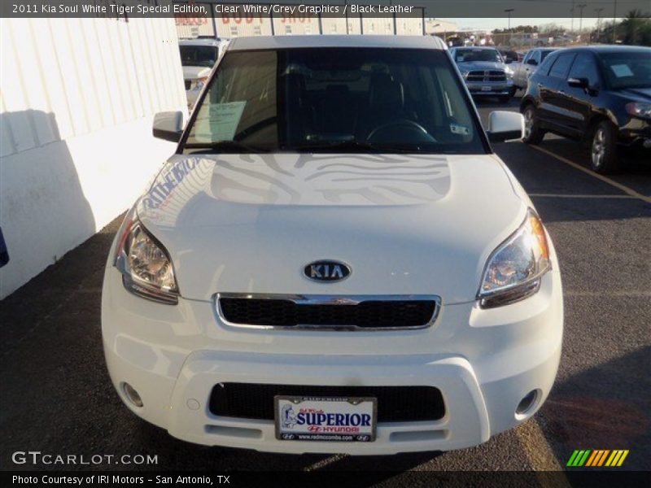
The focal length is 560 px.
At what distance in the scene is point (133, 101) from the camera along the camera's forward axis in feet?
22.4

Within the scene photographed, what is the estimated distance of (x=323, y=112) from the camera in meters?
3.31

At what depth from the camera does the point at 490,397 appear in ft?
6.56

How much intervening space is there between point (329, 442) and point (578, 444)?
1.31 metres

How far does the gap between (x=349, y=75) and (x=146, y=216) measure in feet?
5.51

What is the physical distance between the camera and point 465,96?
11.1 ft

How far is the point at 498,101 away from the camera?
60.1 ft

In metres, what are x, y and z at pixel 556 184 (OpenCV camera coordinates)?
(3.08, -0.80, 7.51)

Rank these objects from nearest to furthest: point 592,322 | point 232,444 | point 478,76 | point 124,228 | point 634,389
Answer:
point 232,444 < point 124,228 < point 634,389 < point 592,322 < point 478,76

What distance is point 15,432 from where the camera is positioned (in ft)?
9.04

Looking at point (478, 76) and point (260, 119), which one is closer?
point (260, 119)

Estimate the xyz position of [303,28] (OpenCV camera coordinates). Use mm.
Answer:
(-993, -9591, 24953)

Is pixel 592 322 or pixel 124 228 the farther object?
pixel 592 322

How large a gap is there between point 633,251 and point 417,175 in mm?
3355

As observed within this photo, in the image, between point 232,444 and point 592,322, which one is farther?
point 592,322

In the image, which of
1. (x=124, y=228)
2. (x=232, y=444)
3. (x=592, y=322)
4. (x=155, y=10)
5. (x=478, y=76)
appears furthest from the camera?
(x=478, y=76)

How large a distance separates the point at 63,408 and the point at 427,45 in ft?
9.82

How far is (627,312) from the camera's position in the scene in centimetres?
388

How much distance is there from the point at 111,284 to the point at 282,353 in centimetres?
79

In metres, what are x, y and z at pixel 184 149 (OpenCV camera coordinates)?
(-0.80, -0.54, 3.18)

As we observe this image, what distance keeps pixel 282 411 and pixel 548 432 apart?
1448 millimetres

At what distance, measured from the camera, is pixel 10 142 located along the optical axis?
4.43m

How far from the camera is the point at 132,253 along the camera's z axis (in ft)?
7.41
